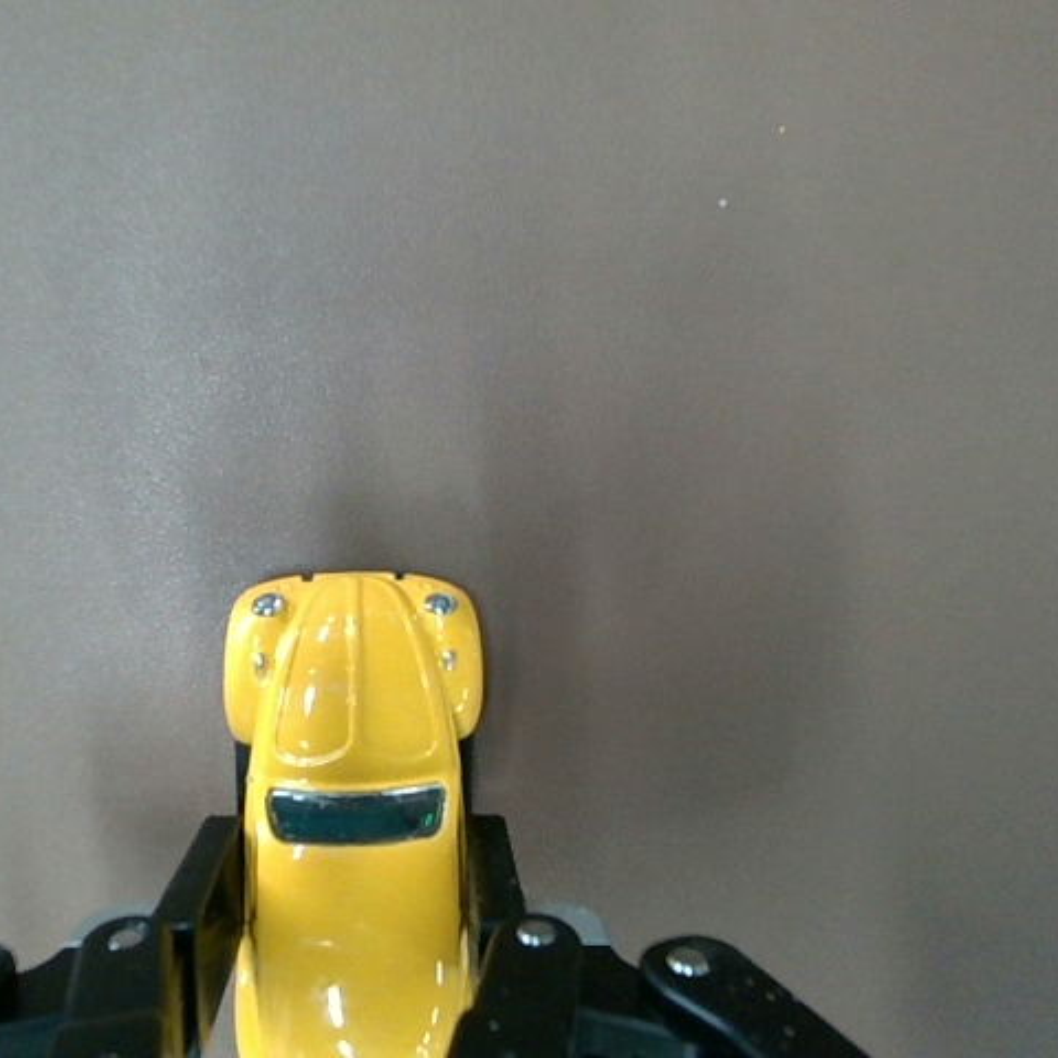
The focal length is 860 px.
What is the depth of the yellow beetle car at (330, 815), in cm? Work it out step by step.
Real span ≈ 3.5 cm
Opposite edges: (243, 815), (463, 815)
Apparent span = 463 − 243 = 220 px
Distance from the camera = focal length × real span ÷ apparent span = 860 × 3.5 ÷ 220 = 13.7 cm
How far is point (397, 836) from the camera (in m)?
0.134
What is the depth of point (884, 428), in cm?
17.1
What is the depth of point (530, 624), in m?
0.170
